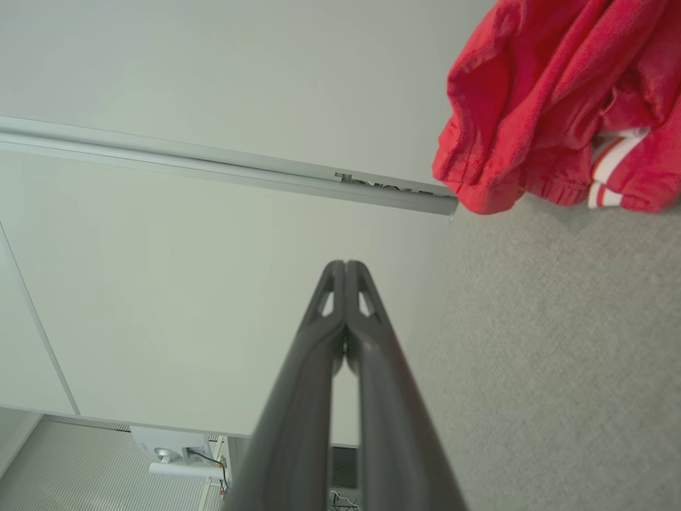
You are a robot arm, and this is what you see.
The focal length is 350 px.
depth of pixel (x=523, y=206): 257 millimeters
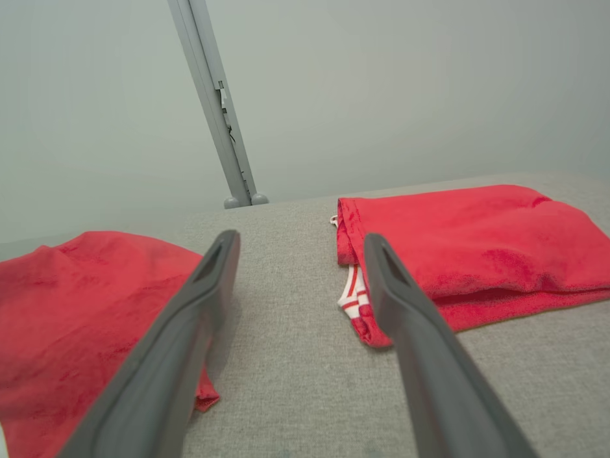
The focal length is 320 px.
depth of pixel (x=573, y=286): 217 millimeters
